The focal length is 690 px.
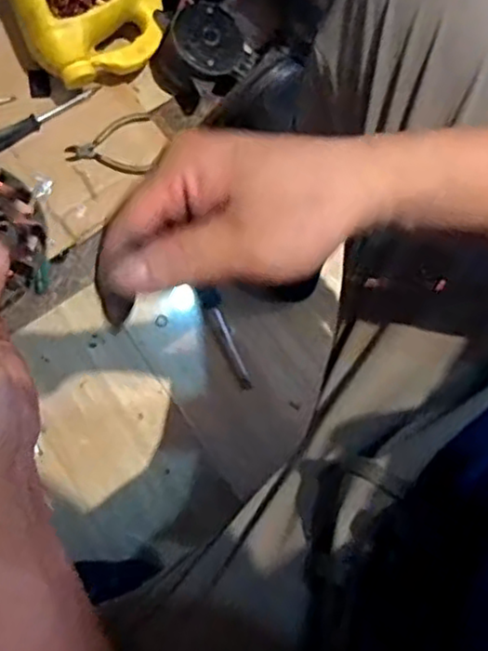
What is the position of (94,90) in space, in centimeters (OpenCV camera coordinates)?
(-19.3, -30.3, 83.9)

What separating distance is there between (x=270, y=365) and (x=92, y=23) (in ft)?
1.49

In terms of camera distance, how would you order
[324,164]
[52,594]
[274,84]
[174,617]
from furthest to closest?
[274,84] > [174,617] > [52,594] > [324,164]

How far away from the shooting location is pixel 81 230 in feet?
2.65

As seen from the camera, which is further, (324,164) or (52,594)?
(52,594)

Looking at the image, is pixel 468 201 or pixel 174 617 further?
pixel 174 617

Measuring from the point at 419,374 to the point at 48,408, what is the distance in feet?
1.51

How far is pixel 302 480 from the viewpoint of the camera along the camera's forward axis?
477mm

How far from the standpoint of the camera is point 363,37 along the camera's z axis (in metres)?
0.45

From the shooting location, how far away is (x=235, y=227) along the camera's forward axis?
0.27m

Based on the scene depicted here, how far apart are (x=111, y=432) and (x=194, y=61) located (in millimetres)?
450

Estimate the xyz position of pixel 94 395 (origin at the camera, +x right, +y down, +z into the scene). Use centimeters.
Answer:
(-17.4, 7.6, 80.2)

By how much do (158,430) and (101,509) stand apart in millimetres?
103

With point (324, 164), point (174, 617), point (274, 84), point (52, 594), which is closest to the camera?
point (324, 164)

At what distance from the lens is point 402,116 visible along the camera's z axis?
0.46m

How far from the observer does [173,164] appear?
0.894 feet

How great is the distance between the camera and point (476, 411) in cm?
45.2

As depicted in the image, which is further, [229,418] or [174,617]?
[229,418]

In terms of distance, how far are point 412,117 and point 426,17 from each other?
0.213 ft

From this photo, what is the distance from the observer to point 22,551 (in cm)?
30.6

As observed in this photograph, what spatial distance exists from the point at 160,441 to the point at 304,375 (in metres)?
0.19

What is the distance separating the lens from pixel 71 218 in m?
0.81

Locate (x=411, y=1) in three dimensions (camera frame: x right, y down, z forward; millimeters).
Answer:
(106, -207, 423)
